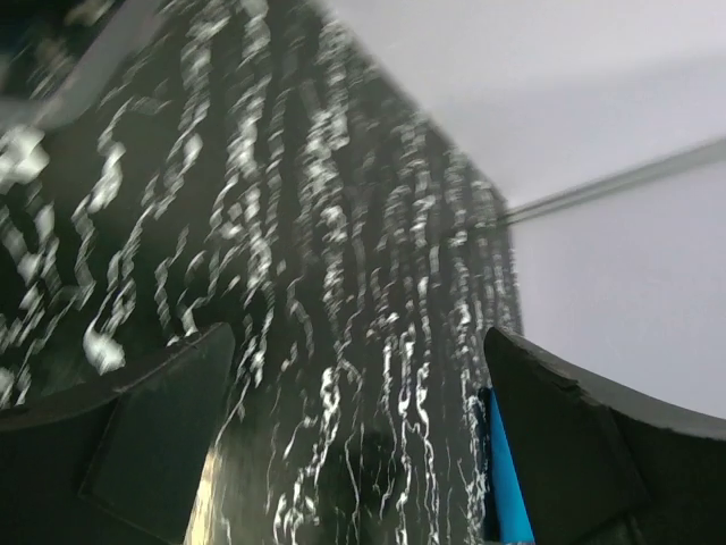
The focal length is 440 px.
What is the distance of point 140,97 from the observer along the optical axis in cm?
36.0

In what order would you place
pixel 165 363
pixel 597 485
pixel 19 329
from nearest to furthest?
pixel 597 485 < pixel 165 363 < pixel 19 329

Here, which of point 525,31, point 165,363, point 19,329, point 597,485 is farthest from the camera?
point 525,31

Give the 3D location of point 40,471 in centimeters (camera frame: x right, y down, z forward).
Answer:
(-4.6, 2.8, 6.2)

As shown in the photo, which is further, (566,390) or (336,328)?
(336,328)

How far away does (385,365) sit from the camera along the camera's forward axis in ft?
1.73

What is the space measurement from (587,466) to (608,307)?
0.92 meters

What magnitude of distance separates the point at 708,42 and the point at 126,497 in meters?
0.88

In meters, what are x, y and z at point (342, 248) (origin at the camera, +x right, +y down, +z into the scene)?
(-0.027, -0.033, 0.518)

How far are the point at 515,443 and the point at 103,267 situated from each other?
0.969 feet

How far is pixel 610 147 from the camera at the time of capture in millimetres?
866

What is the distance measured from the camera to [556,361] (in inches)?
4.33

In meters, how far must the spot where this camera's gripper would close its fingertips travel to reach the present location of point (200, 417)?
0.06

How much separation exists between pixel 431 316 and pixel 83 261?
45.3 centimetres

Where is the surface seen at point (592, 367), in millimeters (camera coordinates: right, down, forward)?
(451, 179, 868)

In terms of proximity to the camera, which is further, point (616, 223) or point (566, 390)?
point (616, 223)

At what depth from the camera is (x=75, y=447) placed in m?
0.07

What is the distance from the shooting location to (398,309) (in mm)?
579

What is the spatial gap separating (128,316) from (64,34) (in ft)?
0.70

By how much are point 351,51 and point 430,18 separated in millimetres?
122

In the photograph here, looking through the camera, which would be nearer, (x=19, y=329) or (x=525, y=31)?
(x=19, y=329)

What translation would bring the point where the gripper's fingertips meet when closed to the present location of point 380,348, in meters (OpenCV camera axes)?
(0.021, 0.066, 0.381)

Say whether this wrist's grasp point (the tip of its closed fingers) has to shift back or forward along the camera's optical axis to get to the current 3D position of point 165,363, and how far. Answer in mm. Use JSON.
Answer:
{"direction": "back", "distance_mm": 47}

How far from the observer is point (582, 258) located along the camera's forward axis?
0.95 m

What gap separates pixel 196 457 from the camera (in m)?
0.12

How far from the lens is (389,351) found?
541 mm

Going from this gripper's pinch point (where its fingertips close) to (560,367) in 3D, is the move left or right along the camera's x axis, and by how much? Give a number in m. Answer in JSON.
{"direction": "right", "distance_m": 0.048}
